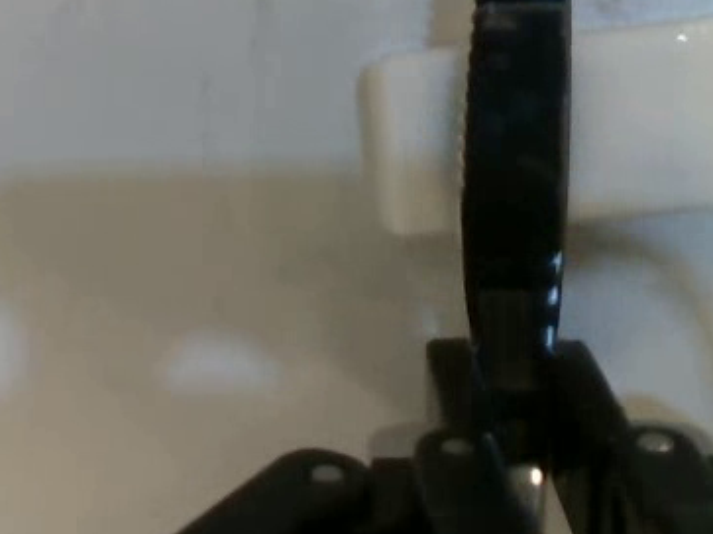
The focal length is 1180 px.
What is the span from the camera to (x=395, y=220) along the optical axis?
208mm

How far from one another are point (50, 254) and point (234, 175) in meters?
0.038

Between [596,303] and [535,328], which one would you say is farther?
[596,303]

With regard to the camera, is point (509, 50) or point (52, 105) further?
point (52, 105)

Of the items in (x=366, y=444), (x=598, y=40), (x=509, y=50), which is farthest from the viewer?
(x=366, y=444)

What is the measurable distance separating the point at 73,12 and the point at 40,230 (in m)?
0.041

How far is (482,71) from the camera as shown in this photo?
0.550ft

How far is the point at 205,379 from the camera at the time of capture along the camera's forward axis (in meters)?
0.223

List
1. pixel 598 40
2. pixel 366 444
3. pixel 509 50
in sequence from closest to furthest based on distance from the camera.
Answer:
1. pixel 509 50
2. pixel 598 40
3. pixel 366 444

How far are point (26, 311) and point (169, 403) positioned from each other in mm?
32

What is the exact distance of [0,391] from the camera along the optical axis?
0.739ft

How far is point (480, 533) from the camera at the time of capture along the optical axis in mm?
117

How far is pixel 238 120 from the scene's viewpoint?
216mm

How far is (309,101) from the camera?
215 mm

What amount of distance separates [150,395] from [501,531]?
11.9 cm

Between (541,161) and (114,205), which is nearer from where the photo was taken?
(541,161)

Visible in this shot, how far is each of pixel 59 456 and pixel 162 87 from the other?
7.3 cm

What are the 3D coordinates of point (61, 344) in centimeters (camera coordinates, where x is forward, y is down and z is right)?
(22.3, 1.5, -5.6)

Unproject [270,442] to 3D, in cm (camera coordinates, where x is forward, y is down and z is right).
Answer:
(22.4, 3.3, -1.6)

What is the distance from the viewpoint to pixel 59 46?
216mm

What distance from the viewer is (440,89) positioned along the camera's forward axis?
0.203m

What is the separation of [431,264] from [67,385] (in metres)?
0.072

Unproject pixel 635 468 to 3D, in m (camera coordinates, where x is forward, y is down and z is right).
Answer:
(0.135, 0.022, 0.031)
